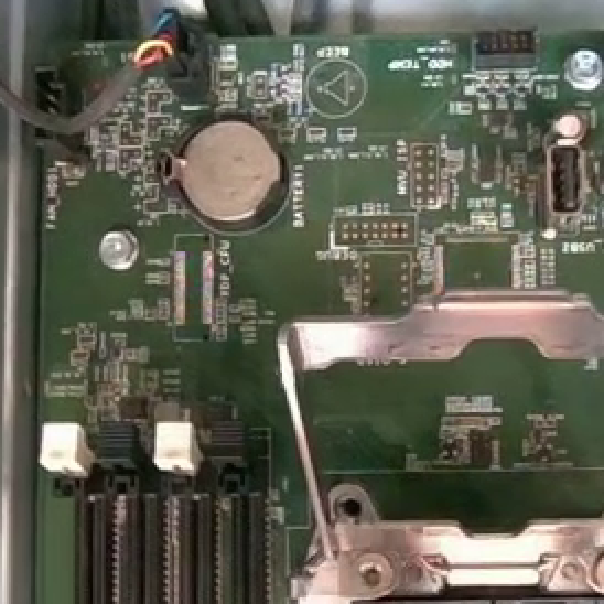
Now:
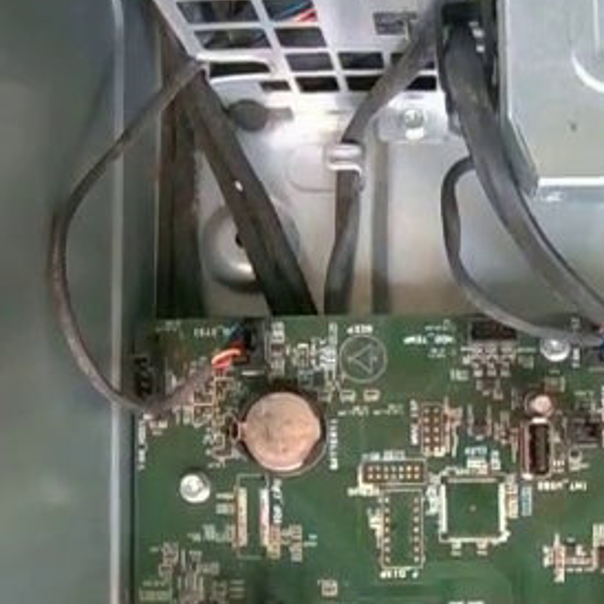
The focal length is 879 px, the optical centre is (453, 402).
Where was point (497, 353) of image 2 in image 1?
[509, 81]
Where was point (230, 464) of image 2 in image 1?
[165, 221]
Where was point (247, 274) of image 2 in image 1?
[195, 5]
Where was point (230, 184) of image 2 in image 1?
out of view
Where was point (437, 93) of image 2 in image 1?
out of view
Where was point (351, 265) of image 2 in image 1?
out of view
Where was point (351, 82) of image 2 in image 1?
out of view
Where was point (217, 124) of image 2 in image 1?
out of view
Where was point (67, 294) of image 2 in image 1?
out of view
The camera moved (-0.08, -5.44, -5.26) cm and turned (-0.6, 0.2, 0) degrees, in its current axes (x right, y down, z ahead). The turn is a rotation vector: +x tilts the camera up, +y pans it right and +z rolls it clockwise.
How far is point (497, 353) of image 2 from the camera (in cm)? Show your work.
Same point in image 1: (509, 81)
Lens distortion: small
Without the rotation = (509, 81) rotated by (0.6, -0.2, 0) degrees = (506, 71)
Disparity in y = 71 - 353 = -282 px
Pixels from centre = 71 - 402 = -331 px
Depth = (focal length * move down - pixels from centre * move ahead) / disparity = (879 * (-5.44) - (-331) * (-5.26)) / (-282) = (-4781.76 - 1741.06) / (-282) = -6522.82 / (-282) = 23.1 cm
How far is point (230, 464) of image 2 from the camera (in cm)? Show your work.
Same point in image 1: (165, 221)
Lens distortion: small
Without the rotation = (165, 221) rotated by (0.6, -0.2, 0) degrees = (161, 211)
Disparity in y = 211 - 464 = -253 px
Pixels from centre = 211 - 402 = -191 px
Depth = (focal length * move down - pixels from centre * move ahead) / disparity = (879 * (-5.44) - (-191) * (-5.26)) / (-253) = (-4781.76 - 1004.66) / (-253) = -5786.42 / (-253) = 22.9 cm
